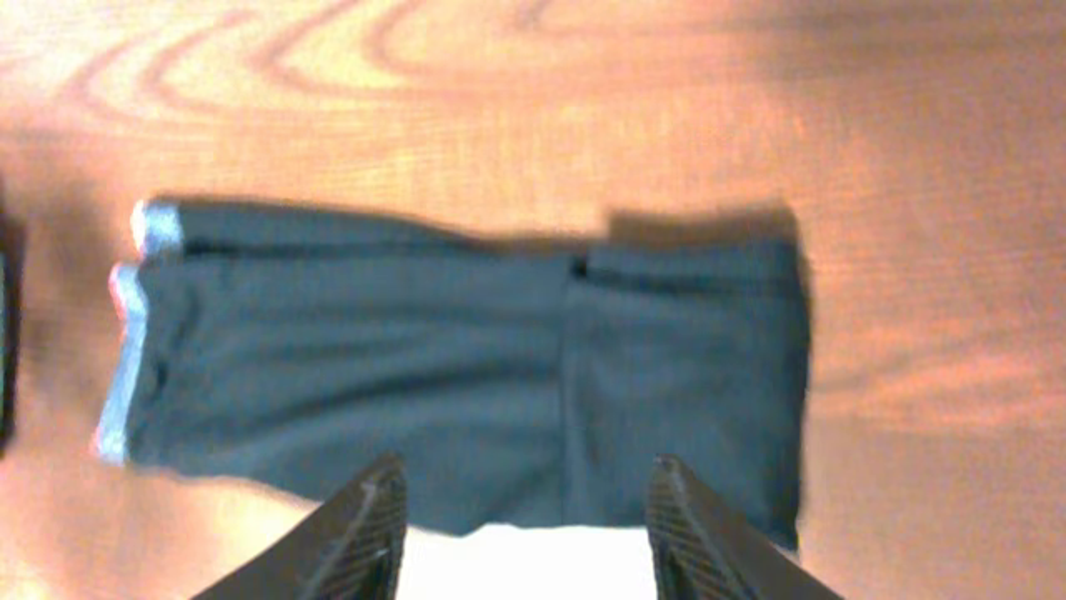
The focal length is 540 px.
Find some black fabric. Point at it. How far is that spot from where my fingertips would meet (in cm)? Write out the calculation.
Where the fingertips would meet: pixel (526, 496), depth ≈ 9.5 cm
Black fabric: pixel (360, 339), depth ≈ 36.7 cm
Forward = object depth − fingertip depth = 36.7 − 9.5 = 27.2 cm
Right of the fingertips ≈ -11.4 cm
Down from the fingertips ≈ -0.7 cm
Straight-line distance = √(forward² + right² + down²) = √(27.2² + (-11.4)² + (-0.7)²) = 29.5 cm
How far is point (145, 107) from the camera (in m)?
0.428
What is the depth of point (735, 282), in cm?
28.7
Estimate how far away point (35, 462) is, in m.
0.475
